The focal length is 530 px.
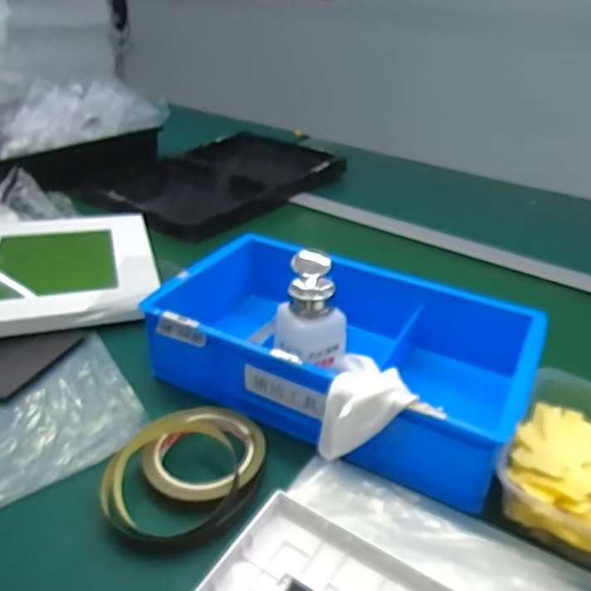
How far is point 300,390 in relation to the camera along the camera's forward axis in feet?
1.503

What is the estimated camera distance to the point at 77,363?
1.831ft

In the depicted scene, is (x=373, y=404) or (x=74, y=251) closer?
(x=373, y=404)

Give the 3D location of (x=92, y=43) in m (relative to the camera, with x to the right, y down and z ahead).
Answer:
(-0.566, -0.703, 1.493)

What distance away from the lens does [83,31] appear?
1.465m

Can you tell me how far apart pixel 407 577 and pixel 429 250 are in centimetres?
76.9

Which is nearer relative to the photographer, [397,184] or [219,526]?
[219,526]

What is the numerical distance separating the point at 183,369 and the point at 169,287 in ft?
0.274

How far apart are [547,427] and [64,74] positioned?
5.107ft

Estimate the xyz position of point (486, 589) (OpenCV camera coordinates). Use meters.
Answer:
(0.128, 0.197, 0.358)

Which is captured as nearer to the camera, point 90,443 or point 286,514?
point 286,514

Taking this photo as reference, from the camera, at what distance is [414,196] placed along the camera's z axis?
110.2cm

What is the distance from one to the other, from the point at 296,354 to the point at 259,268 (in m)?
0.230

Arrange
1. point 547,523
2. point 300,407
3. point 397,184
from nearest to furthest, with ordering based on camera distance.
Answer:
point 547,523 → point 300,407 → point 397,184

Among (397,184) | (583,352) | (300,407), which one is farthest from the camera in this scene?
(397,184)

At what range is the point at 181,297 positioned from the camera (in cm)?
55.9

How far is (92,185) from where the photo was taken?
93.8 cm

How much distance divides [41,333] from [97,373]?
0.343 ft

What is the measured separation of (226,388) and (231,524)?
0.133 m

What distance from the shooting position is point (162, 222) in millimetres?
852

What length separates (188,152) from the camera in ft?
3.671

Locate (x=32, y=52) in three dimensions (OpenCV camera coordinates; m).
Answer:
(-0.699, -0.646, 1.423)

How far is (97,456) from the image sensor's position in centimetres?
46.5
